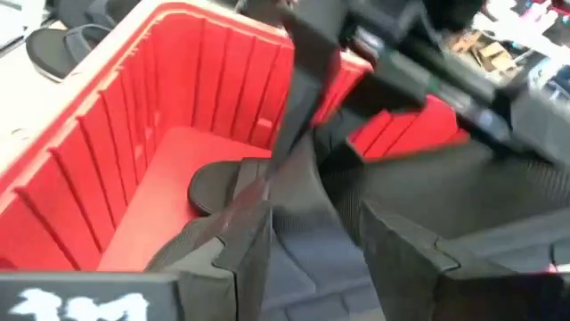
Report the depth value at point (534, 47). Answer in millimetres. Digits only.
1891
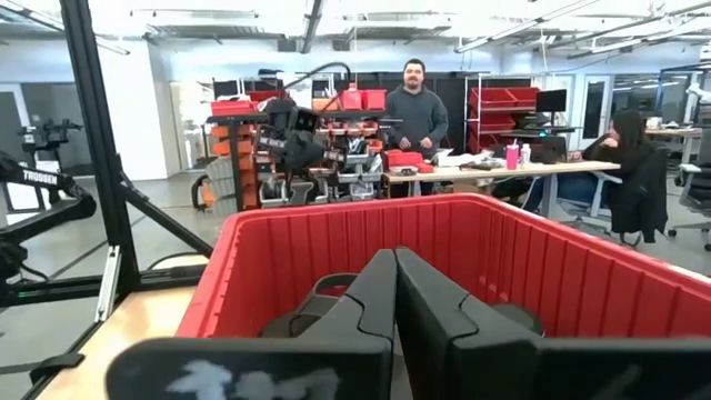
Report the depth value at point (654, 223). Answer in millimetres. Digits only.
2683
